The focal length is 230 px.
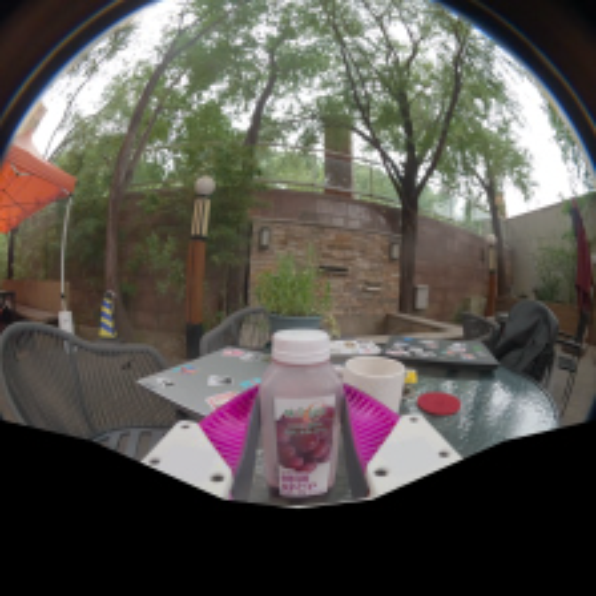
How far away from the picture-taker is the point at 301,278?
636mm

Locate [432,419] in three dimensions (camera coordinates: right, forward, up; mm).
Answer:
(212, 287, -195)

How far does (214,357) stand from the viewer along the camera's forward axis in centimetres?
53.6

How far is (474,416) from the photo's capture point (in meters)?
0.26

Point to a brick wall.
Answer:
[360, 254]

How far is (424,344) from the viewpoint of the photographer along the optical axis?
2.141ft

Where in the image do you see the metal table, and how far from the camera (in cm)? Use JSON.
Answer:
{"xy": [187, 381], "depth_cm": 37.1}

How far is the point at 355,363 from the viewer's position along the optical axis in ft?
1.10

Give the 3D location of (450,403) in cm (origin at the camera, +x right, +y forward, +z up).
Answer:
(27.7, 32.2, -19.4)

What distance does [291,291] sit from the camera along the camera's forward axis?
0.62 meters

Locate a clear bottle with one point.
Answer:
(304, 427)

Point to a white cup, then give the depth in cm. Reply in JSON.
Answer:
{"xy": [376, 381], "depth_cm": 26.7}

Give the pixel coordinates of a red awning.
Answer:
(27, 187)

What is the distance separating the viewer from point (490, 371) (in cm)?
43.1

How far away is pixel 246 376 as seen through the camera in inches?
17.36
